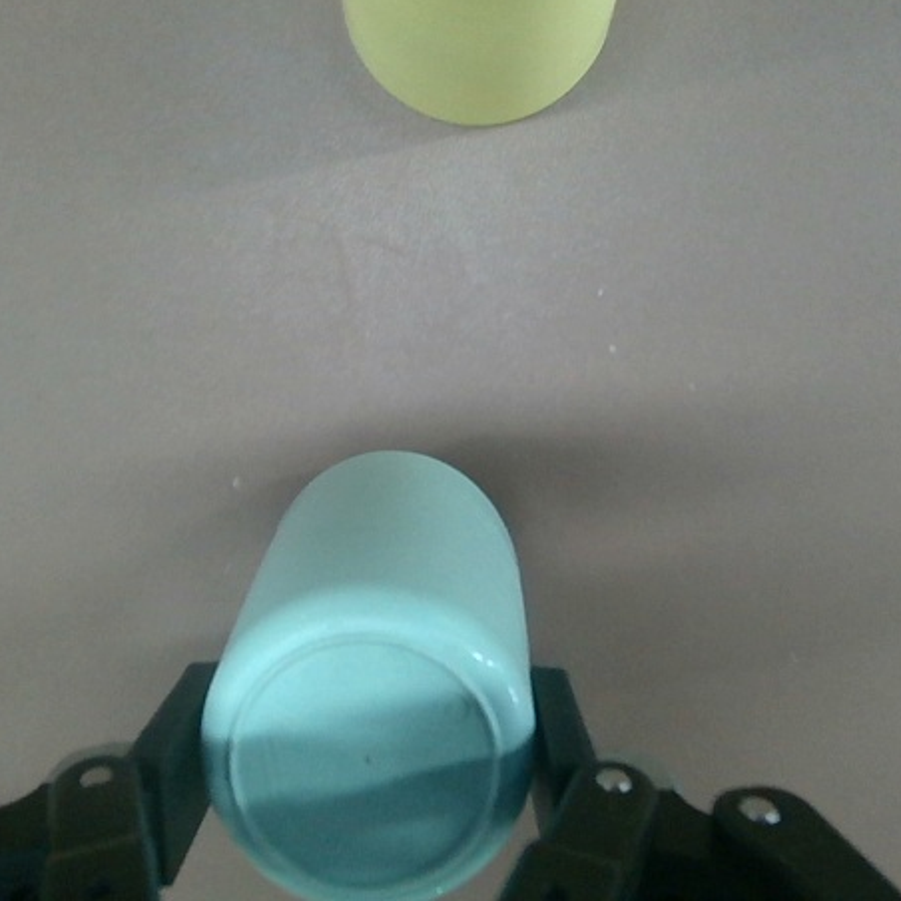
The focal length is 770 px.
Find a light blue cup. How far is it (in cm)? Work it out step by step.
Position in the image: (369, 716)
Endpoints: (216, 676), (527, 676)
Apparent size = 527 − 216 = 311 px
Actual size ≈ 5.0 cm
Distance from the camera = focal length × actual size / apparent size = 770 × 5.0 / 311 = 12.4 cm
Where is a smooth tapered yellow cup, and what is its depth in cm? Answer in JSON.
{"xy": [475, 32], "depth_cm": 16.8}
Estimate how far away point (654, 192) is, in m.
0.215
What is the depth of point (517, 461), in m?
0.223
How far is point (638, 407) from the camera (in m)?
0.220
